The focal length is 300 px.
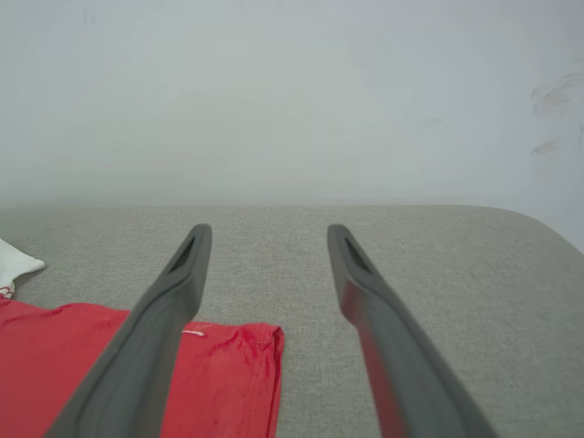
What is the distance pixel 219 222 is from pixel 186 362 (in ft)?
0.655

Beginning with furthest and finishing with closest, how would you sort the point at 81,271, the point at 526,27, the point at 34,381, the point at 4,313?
the point at 526,27, the point at 81,271, the point at 4,313, the point at 34,381

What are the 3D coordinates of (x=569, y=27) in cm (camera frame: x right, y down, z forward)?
(39.9, -27.4, 43.3)

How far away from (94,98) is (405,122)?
21.05 inches

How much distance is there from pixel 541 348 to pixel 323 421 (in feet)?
0.612

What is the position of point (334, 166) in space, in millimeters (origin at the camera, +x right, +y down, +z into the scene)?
(78, -97, 558)

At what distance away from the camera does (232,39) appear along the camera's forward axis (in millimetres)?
440

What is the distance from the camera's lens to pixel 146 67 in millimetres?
459

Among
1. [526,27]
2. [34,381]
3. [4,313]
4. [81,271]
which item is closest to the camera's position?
[34,381]

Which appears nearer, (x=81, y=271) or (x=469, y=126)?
(x=81, y=271)

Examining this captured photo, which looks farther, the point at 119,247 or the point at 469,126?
the point at 469,126

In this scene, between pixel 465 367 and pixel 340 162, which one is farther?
pixel 340 162

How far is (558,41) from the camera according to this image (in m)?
0.445

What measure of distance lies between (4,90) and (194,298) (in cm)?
67.6

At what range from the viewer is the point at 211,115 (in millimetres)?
503

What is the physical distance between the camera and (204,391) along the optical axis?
0.678 ft

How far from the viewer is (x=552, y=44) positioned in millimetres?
447

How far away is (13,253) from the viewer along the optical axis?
322 mm

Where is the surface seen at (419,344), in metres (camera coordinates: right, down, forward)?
(0.029, 0.028, 0.070)

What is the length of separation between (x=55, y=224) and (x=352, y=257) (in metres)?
0.462

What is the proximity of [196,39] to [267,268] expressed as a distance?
0.370 m

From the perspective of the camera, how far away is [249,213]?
41.5 cm

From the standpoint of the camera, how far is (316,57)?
457 millimetres
